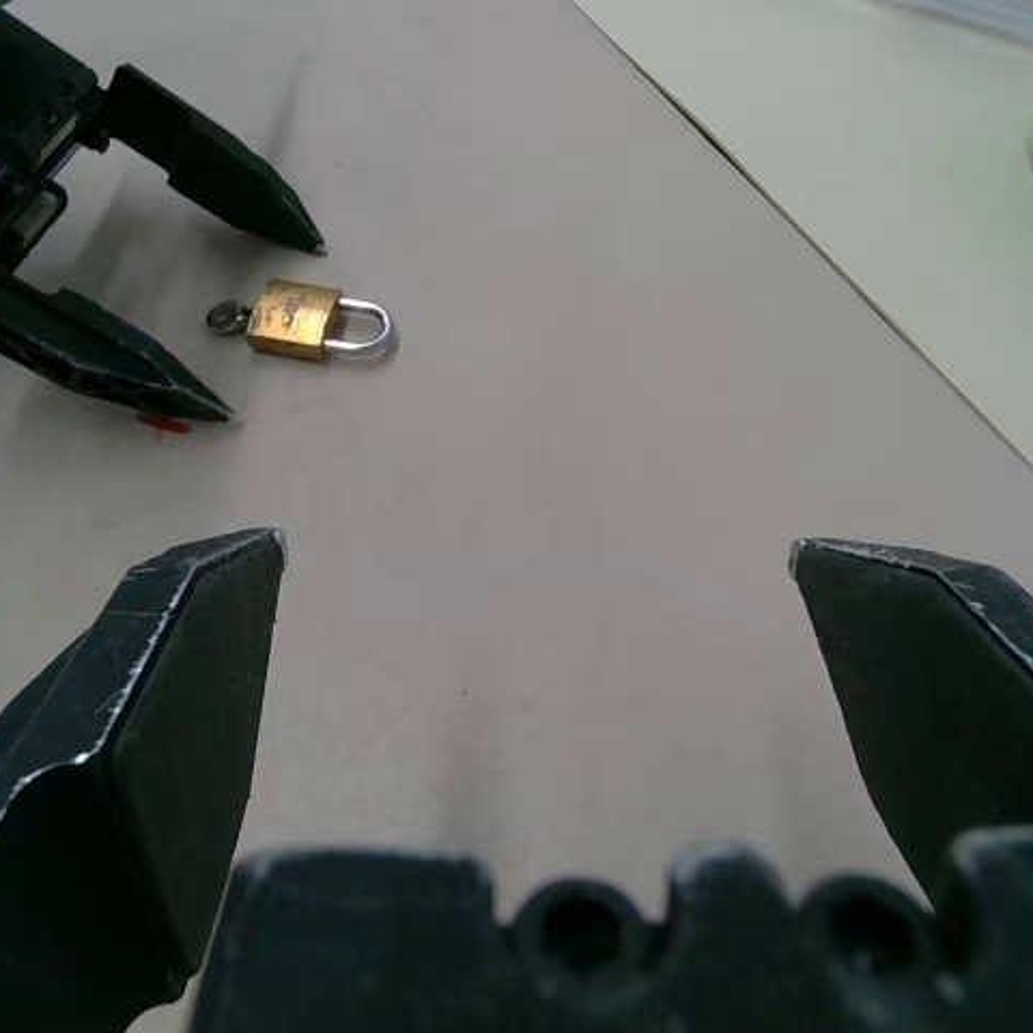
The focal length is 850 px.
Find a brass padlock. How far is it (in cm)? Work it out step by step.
Position in the image: (295, 321)
Edges: (215, 305), (393, 336)
Apparent size = sqrt((393 - 215)^2 + (336 - 305)^2) = 181 px
Physical size: about 5.6 cm
Depth = focal length * physical size / apparent size = 850 * 5.6 / 181 = 26.3 cm
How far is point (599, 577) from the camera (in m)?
0.216
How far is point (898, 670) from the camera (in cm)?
8.1
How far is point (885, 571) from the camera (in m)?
0.083
